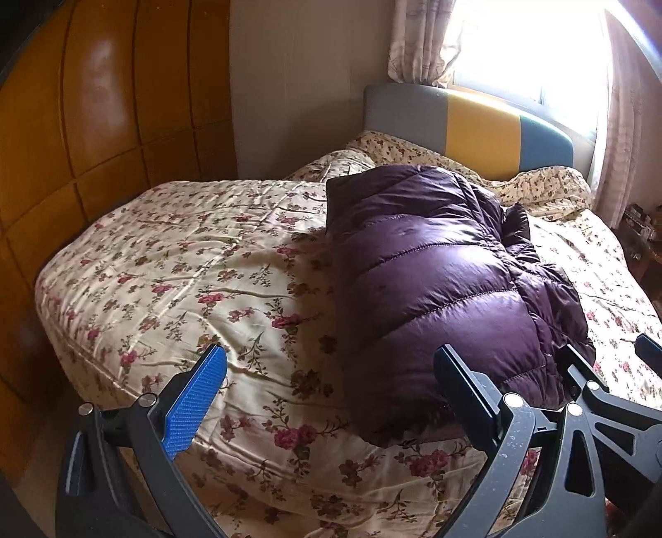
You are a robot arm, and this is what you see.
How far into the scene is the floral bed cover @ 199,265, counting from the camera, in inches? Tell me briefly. 13.3in from the camera.
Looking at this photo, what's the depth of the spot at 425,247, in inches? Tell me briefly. Roughly 7.6in from the viewpoint.
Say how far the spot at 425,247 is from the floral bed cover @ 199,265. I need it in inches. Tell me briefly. Around 12.0in, point to point.
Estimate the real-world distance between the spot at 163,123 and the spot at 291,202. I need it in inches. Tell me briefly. About 44.8in.
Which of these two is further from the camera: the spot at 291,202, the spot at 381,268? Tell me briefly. The spot at 291,202.
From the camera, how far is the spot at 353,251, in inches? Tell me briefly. 9.0in.
